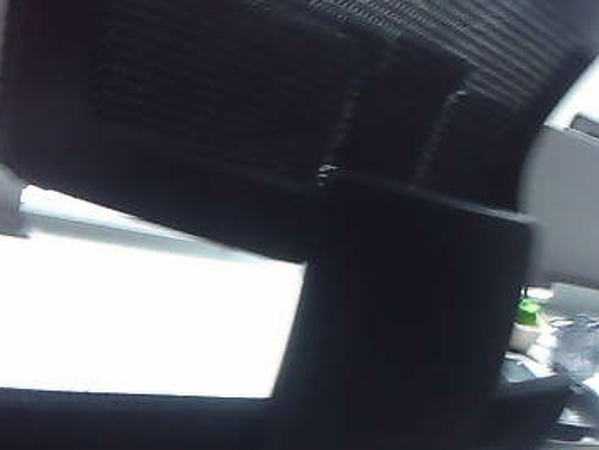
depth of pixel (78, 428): 26.8 centimetres
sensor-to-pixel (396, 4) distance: 30.2 centimetres
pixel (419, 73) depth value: 32.4 centimetres
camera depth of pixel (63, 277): 90.5 centimetres
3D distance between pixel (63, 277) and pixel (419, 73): 67.2 centimetres
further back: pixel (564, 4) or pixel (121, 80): Pixel (564, 4)
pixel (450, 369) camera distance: 32.8 centimetres
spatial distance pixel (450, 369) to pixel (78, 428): 15.3 centimetres
